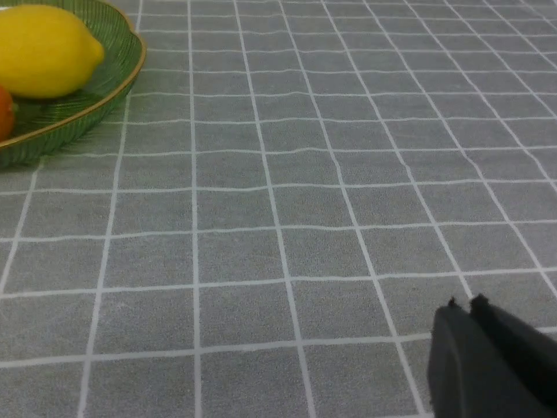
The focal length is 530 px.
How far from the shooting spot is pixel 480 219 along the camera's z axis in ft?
1.093

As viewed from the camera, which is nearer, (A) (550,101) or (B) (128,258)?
(B) (128,258)

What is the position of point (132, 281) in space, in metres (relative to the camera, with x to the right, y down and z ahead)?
(-0.076, 0.038, 0.272)

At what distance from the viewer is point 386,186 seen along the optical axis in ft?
1.151

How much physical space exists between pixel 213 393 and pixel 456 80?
37.3cm

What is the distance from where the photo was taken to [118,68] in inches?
15.96

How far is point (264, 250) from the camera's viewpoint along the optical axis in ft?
0.971

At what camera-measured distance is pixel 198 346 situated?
24.6cm

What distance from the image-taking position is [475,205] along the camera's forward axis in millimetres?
343

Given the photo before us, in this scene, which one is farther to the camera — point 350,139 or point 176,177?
point 350,139

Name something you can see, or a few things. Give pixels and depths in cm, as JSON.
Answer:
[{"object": "plate", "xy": [70, 124], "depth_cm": 32.2}, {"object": "lemon", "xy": [32, 49], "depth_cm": 34.7}]

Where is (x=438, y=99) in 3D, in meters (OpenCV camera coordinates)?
(0.135, -0.092, 0.453)

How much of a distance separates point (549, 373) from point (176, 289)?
0.682 ft

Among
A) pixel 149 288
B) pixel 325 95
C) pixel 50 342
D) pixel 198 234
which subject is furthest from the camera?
pixel 325 95

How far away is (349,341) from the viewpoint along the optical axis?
25.5 centimetres

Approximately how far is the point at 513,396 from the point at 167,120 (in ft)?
1.122

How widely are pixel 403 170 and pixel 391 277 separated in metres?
0.105

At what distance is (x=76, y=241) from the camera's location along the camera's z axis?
0.953 ft
